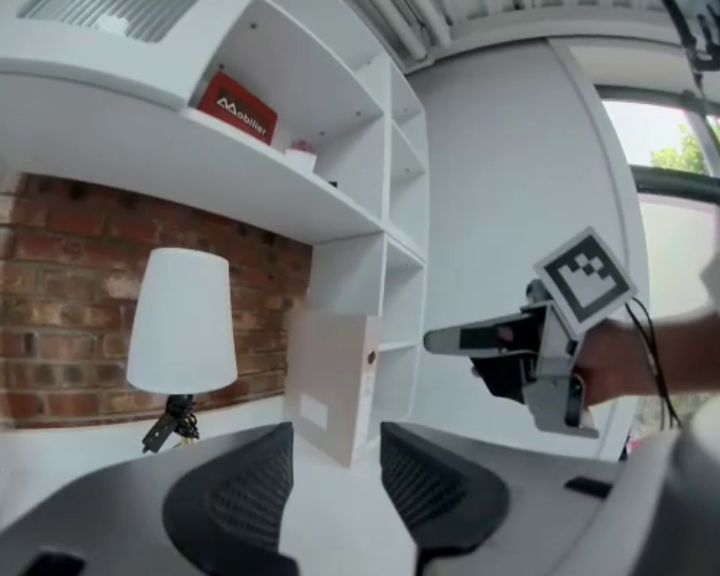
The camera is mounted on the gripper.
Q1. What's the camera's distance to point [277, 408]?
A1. 50.7 centimeters.

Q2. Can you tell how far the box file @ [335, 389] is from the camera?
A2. 42.1 centimeters.

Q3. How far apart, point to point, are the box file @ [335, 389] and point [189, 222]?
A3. 49.0 centimeters.

